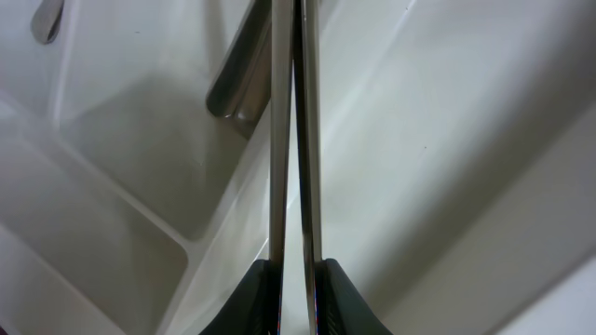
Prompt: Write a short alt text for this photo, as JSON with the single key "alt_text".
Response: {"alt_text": "Close-up wrist camera view of a gripper above a divided tray"}

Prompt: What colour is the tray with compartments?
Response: White

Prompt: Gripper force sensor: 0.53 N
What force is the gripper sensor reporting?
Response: 0.53 N

Prompt: How far from the camera would you say the utensil handle located at (237, 85) is? A rough figure will do.
Response: 16 cm

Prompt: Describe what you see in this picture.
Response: A gripper with dark tips and two long, thin metallic bars reaches over a pale compartmented tray that holds a few items, including a dark, rounded handle-like object.

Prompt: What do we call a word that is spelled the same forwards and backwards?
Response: It is called a palindrome.

Prompt: If you measured straight from the surface at (426, 240) to the surface at (98, 52) with a ruler, what would you get? A rough figure will do.
Response: 22 cm

